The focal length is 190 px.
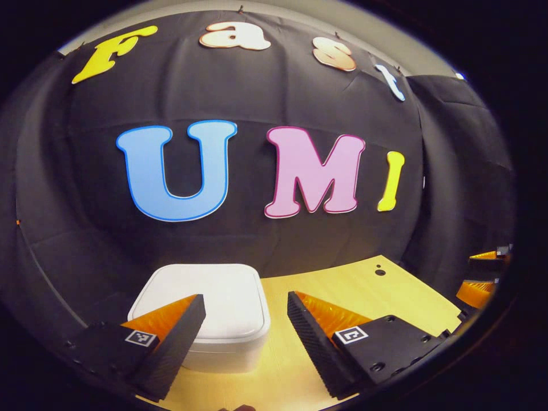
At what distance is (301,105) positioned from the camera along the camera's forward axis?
0.474 m

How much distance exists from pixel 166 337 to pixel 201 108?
518 millimetres

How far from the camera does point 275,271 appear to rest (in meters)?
0.692

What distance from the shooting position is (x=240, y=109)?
1.405ft

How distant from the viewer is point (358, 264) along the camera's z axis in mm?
790

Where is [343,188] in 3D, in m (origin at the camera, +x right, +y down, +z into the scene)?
(0.244, -0.068, 0.599)

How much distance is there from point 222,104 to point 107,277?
2.654 ft

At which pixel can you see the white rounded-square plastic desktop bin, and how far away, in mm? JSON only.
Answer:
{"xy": [209, 322], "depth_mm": 182}

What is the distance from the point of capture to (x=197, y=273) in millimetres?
300

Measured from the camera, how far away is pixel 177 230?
0.488 m

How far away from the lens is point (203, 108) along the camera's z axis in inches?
15.56

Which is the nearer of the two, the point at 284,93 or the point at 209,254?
the point at 284,93

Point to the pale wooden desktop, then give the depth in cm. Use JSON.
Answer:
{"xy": [382, 297], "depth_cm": 54.6}

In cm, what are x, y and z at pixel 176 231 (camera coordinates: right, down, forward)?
(-29.1, 8.9, 48.9)

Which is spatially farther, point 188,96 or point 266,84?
point 266,84

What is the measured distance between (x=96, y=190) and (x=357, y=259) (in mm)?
1075

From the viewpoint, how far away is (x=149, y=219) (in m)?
0.445

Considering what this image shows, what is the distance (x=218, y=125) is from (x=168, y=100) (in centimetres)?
17.0

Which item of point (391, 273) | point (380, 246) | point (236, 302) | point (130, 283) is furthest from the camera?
point (380, 246)
